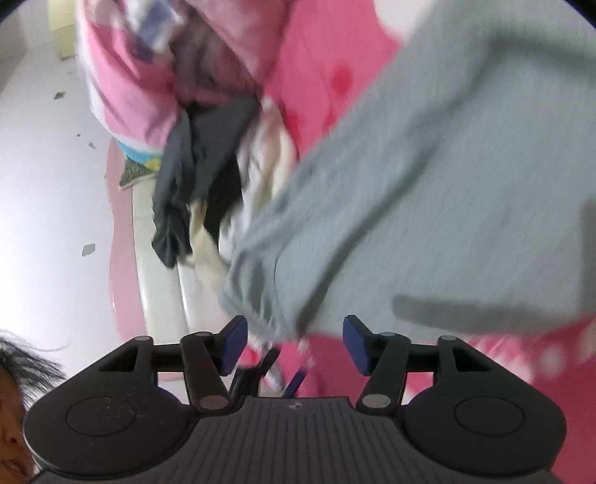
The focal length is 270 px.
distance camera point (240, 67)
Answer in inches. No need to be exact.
Maybe 18 inches.

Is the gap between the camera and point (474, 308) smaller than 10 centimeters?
no

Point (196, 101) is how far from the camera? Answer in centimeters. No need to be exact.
Somewhere near 46 centimeters.

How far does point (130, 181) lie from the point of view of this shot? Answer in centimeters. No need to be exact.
Its depth is about 114 centimeters.

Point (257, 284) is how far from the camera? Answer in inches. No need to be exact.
I'd estimate 19 inches.

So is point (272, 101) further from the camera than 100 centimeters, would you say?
no

